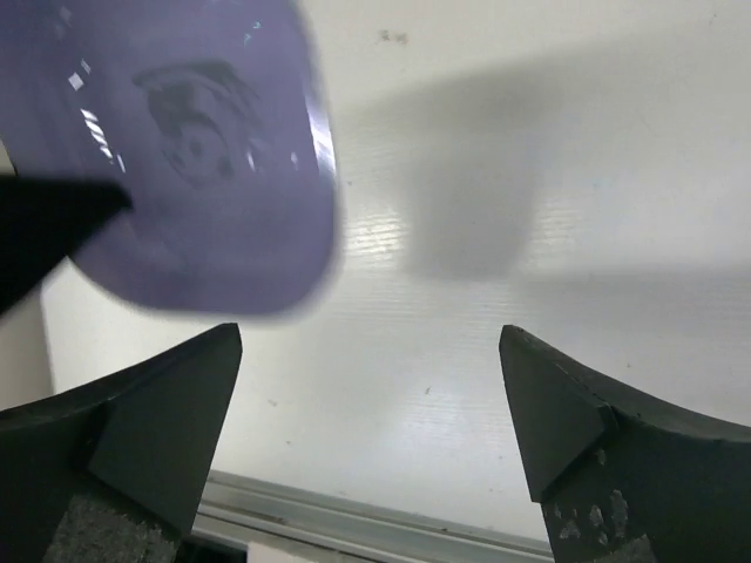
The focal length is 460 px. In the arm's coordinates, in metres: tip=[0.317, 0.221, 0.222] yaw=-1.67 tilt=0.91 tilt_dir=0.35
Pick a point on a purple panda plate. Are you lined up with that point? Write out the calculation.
Purple panda plate: at (185, 100)
Spot straight below the gripper: (520, 285)
Offset right in the image ≈ -0.088 m
Offset up in the image ≈ 0.089 m
Image right, in the arm's axes = (cos(yaw), sin(yaw)) = (cos(-1.67), sin(-1.67)) = (-0.099, -0.995)
Image up, in the arm's axes = (-sin(yaw), cos(yaw)) = (0.995, -0.099)
Move = offset right × image right + offset up × image up = -0.088 × (-0.099, -0.995) + 0.089 × (0.995, -0.099) = (0.097, 0.079) m
Target = tip + move = (0.317, 0.221) + (0.097, 0.079) = (0.414, 0.300) m
Length of the move = √(0.097² + 0.079²) = 0.125 m
Lined up (within 0.02 m)? 0.125 ≥ 0.02, so no
